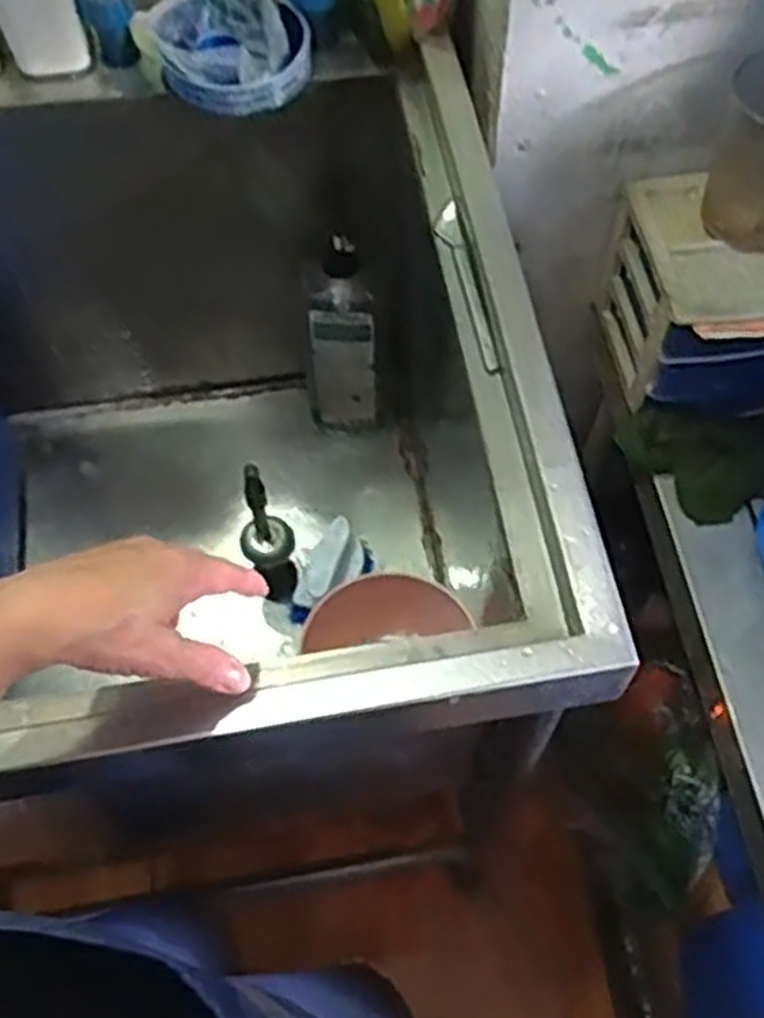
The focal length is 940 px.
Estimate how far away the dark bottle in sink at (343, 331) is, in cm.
99.5
